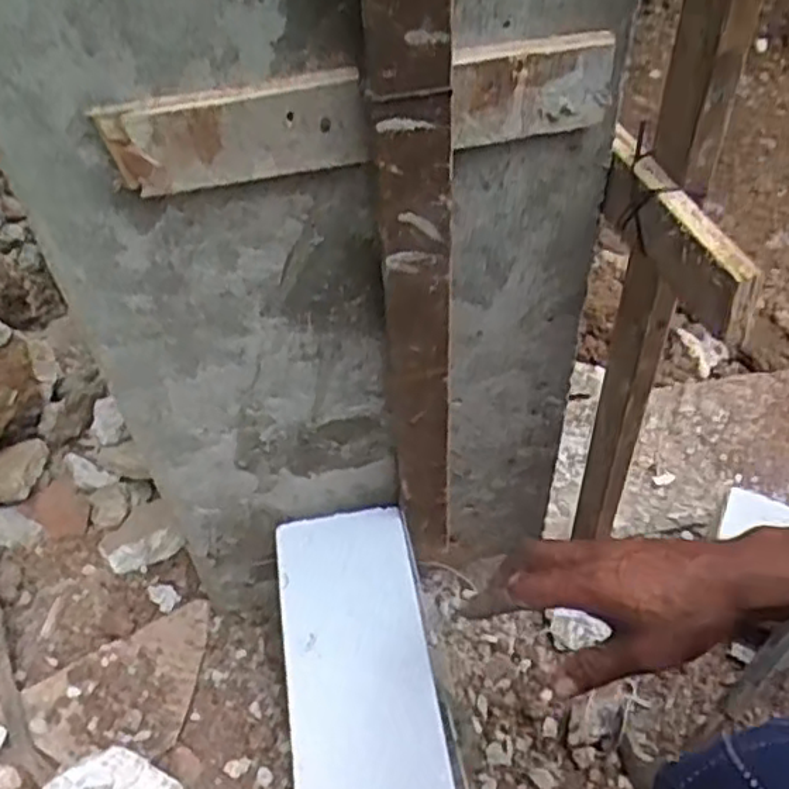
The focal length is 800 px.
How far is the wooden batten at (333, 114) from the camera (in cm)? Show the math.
Endpoints: (109, 154), (609, 77)
Actual span ≈ 24.0 cm
Span in the image = √((609 - 109)² + (154 - 77)²) = 506 px
Distance = focal length × actual span / span in the image = 800 × 24.0 / 506 = 37.9 cm
